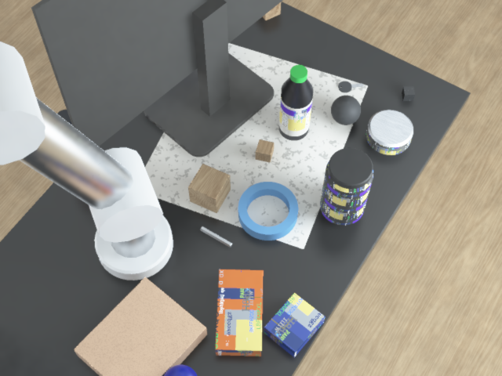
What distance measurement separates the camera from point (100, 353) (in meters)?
1.231

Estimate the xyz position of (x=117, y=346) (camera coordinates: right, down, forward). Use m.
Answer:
(-0.213, 0.253, 1.237)

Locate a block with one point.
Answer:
[264, 150]

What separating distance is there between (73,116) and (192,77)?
1.267 feet

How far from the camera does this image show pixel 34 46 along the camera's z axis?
2.576 metres

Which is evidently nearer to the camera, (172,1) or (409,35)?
(172,1)

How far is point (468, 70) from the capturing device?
253.2 cm

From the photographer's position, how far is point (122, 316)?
49.70 inches

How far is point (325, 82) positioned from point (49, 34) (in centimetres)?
65.2

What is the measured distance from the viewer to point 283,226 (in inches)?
53.35

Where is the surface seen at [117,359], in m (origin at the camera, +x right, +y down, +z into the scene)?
(-0.211, 0.272, 1.226)

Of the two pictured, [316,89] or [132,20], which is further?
[316,89]

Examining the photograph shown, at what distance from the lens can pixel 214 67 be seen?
1380 millimetres

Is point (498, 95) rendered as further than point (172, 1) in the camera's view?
Yes

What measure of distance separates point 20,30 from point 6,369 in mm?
1633

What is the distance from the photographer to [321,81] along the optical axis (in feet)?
5.058

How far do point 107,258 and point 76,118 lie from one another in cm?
25.2

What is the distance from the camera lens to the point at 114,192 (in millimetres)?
1123
